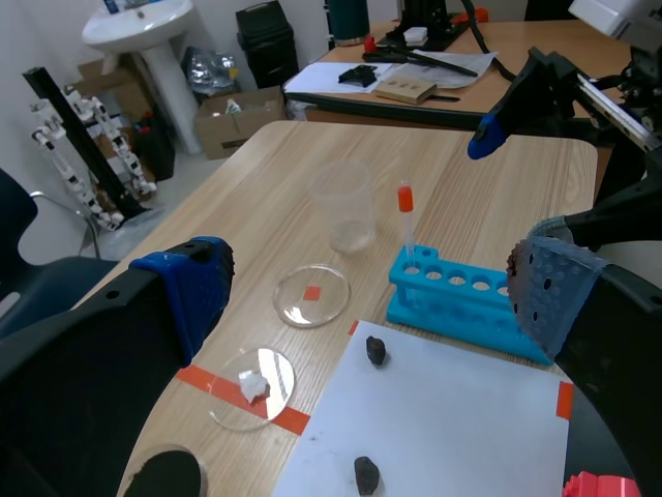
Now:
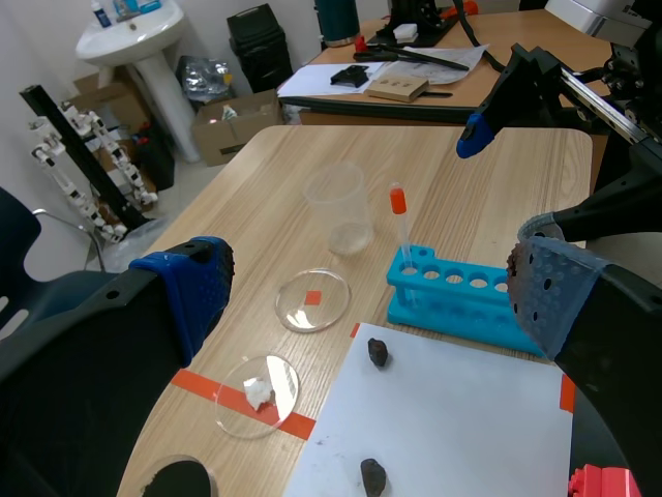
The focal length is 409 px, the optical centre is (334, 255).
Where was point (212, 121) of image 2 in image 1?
[215, 114]
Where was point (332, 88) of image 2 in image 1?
[339, 86]
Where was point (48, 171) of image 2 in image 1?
[47, 154]
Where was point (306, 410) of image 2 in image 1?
[301, 405]
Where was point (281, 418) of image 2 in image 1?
[275, 412]
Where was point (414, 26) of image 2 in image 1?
[424, 30]
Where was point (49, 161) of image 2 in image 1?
[48, 144]
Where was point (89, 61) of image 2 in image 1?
[95, 47]
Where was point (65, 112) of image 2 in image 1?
[68, 96]
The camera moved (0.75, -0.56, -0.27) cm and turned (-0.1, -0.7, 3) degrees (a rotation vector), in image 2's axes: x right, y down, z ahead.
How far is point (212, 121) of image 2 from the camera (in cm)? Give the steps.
Match in image 1: (215, 114)
Lens distortion: small
With the camera's turn undone = (215, 114) rotated by (0.1, 0.7, -3) degrees = (213, 120)
Disparity in x = 213 - 212 = 1 px, too small to triangulate
Depth by eye ≈ 224.0 cm
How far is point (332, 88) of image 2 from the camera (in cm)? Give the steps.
Match in image 1: (339, 86)
Lens distortion: small
With the camera's turn undone = (339, 86) rotated by (0.1, 0.7, -3) degrees = (335, 85)
Disparity in x = 335 - 332 = 3 px, too small to triangulate
Depth by eye ≈ 89.0 cm
